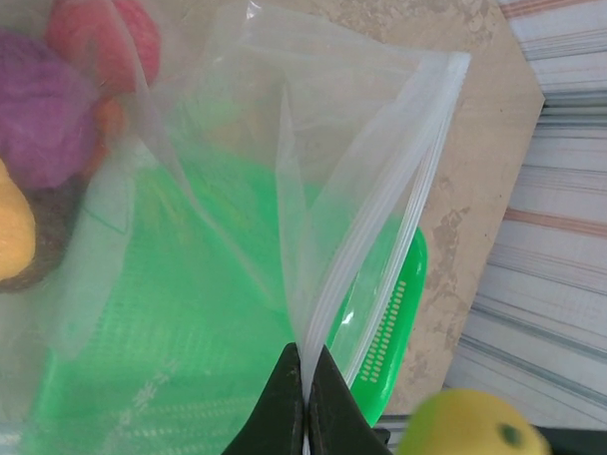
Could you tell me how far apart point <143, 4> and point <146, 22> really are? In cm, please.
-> 1.7 cm
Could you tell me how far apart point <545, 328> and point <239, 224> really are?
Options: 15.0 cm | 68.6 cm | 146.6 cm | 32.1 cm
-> 68.6 cm
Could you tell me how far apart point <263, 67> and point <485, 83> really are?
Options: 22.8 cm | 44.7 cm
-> 44.7 cm
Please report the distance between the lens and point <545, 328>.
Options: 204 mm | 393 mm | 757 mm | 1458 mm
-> 757 mm
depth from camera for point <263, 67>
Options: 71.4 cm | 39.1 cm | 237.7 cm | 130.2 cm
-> 39.1 cm
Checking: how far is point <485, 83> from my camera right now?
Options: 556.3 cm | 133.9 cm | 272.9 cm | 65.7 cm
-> 65.7 cm
